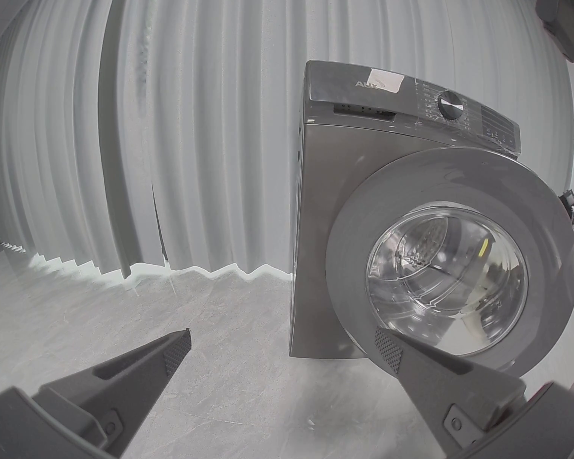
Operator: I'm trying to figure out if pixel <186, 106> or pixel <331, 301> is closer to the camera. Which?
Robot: Pixel <331, 301>.
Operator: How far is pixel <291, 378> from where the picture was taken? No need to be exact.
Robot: Roughly 0.55 meters.
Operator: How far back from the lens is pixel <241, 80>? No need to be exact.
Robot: Roughly 0.72 meters.
